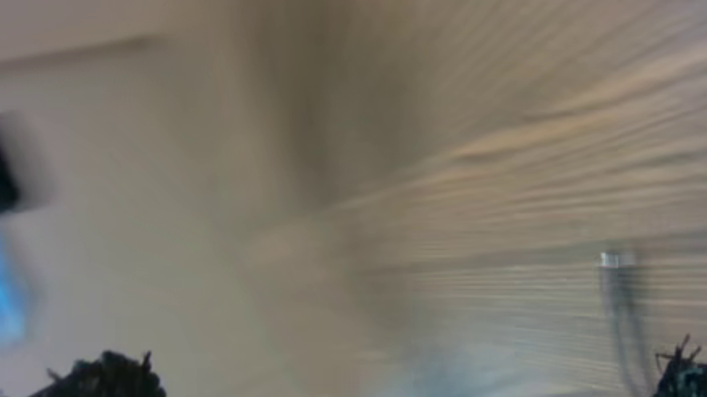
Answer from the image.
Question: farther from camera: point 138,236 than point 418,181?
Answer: Yep.

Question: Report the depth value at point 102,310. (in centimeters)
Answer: 87.3

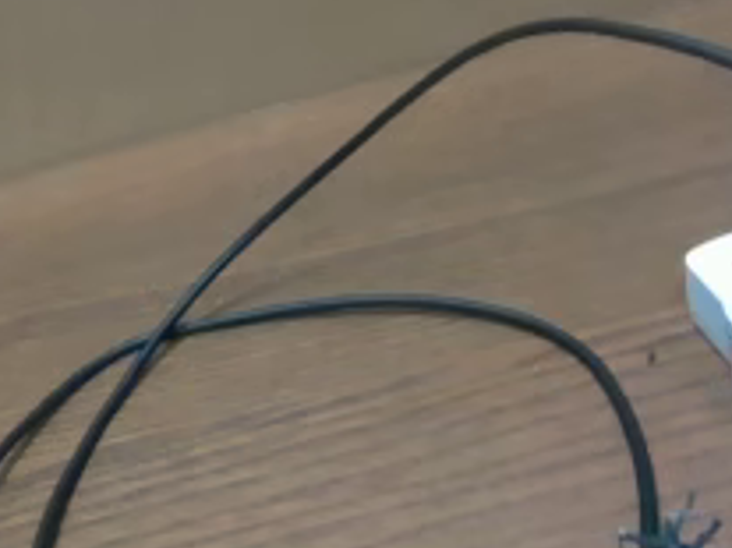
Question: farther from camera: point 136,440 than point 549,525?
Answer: Yep.

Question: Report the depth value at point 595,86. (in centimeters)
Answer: 57.4

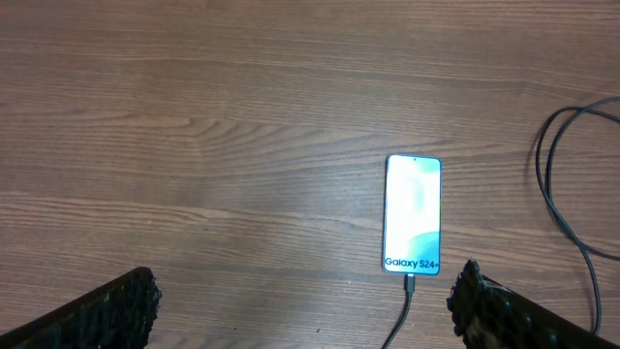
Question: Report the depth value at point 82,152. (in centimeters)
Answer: 42.4

